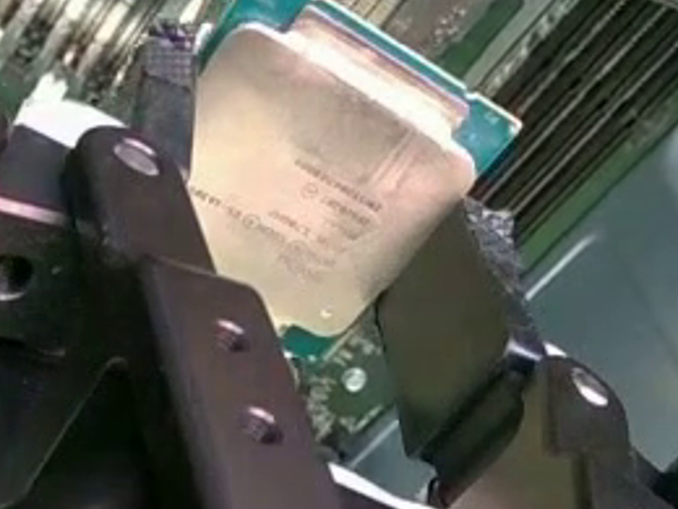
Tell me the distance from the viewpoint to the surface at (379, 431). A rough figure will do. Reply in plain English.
Measured from the camera, the surface at (379, 431) is 345 mm away.
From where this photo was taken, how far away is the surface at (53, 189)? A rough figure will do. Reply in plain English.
Along the camera's viewing axis, the surface at (53, 189) is 106 mm out.
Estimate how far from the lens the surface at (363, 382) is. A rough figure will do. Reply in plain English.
The distance between the lens and the surface at (363, 382) is 340 mm.
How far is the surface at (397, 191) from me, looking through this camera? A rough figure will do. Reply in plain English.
Looking through the camera, the surface at (397, 191) is about 150 mm away.
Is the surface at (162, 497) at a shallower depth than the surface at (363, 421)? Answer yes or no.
Yes.
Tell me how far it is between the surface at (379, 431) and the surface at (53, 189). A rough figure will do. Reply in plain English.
distance from the surface at (379, 431) to the surface at (53, 189) is roughly 251 mm
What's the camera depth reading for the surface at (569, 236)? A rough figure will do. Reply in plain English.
From the viewpoint of this photo, the surface at (569, 236) is 311 mm away.
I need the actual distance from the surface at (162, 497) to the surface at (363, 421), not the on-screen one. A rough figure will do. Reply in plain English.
Between the surface at (162, 497) and the surface at (363, 421), the distance is 278 mm.
